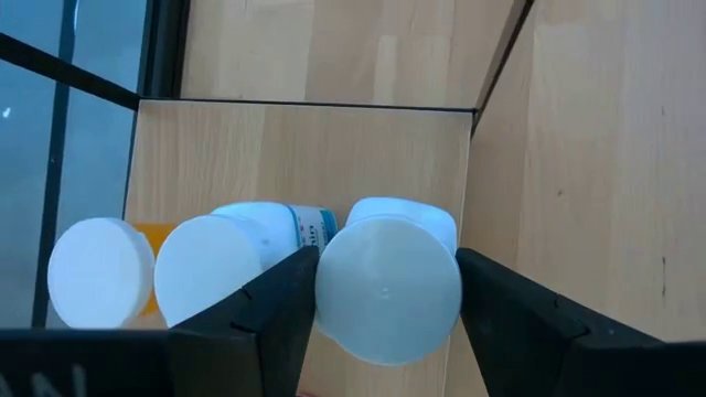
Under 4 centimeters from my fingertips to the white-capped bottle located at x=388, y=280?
yep
